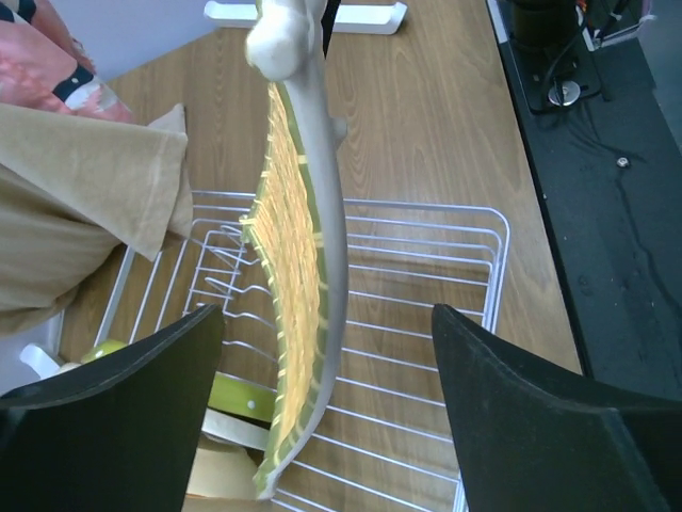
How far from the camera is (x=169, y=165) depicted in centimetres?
36.6

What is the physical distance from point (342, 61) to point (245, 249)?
0.966ft

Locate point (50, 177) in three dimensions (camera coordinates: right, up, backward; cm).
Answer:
(-22.1, 6.3, -31.1)

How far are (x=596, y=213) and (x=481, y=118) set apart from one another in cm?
16.4

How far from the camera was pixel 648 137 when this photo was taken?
397 millimetres

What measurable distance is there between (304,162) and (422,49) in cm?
52.1

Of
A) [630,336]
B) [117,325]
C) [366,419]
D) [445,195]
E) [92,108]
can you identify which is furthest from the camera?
[117,325]

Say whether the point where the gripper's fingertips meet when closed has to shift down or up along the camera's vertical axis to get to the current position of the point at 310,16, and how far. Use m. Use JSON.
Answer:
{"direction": "up", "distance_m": 0.064}

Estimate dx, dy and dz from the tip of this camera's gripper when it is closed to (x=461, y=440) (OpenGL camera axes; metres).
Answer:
(0.038, -0.030, 0.036)

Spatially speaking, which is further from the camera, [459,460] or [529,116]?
[529,116]

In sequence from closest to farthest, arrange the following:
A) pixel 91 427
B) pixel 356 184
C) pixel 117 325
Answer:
pixel 91 427 < pixel 356 184 < pixel 117 325

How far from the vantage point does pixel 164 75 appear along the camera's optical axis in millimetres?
736

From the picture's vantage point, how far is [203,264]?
1.860ft

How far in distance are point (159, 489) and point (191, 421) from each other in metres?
0.022

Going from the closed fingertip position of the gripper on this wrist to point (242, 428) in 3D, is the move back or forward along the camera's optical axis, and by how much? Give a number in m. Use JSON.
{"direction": "forward", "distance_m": 0.171}

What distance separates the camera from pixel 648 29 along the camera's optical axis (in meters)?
0.426

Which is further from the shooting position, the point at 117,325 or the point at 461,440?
the point at 117,325

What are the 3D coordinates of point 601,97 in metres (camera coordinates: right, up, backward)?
(0.265, 0.168, -0.425)

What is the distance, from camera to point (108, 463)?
77 millimetres

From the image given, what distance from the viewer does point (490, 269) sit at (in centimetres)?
41.6

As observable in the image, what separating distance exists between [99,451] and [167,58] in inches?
32.73

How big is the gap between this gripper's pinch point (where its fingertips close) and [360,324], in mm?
311

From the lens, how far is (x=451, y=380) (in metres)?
0.123

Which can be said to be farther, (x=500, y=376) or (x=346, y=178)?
(x=346, y=178)

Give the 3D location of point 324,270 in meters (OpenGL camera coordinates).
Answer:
(-0.005, -0.002, -0.110)

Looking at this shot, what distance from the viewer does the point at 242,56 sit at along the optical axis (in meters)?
0.668

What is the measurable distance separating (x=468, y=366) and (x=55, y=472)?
0.286 feet
